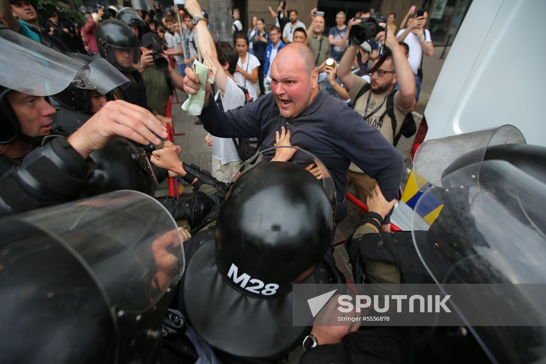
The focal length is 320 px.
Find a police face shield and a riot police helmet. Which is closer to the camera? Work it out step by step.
Police face shield: at (457, 150), depth ≈ 76.1 cm
Riot police helmet: at (262, 255), depth ≈ 62.0 cm
Compare the depths: 62.0 < 76.1
Closer: riot police helmet
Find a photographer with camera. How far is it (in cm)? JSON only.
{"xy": [376, 91], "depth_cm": 154.1}
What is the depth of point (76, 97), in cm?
112.1
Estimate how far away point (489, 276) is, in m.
0.525
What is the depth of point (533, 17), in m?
0.925
